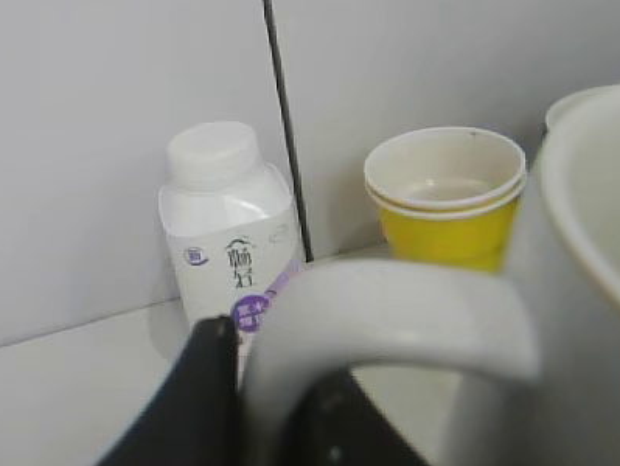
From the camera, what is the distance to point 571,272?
9.5 cm

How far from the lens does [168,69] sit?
367mm

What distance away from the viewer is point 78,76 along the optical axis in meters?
0.35

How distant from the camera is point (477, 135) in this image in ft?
1.24

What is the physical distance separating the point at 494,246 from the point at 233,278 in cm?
11.8

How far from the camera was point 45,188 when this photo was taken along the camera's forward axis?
14.92 inches

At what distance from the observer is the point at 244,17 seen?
36.6 cm

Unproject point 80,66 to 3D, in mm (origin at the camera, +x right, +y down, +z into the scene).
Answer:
(-110, -80, 353)

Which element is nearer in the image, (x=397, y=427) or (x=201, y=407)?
(x=201, y=407)

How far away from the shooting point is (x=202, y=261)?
32.2 centimetres

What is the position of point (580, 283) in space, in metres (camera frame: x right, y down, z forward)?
(0.031, 0.006, 0.093)

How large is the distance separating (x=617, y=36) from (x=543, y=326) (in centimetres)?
39.6

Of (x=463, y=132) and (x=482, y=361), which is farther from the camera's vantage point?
(x=463, y=132)

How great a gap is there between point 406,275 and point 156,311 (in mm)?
341

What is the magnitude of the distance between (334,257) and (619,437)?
363mm

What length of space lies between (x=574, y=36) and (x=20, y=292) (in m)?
0.34

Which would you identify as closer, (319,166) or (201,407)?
(201,407)

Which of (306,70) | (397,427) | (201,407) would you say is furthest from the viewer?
(306,70)

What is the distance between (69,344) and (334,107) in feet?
0.63

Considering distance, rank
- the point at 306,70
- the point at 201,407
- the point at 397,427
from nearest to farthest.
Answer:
the point at 201,407, the point at 397,427, the point at 306,70

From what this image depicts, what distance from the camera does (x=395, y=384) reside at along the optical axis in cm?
36.2

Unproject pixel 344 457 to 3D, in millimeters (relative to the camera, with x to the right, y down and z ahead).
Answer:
(3, 23, 82)

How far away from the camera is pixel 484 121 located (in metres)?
0.45
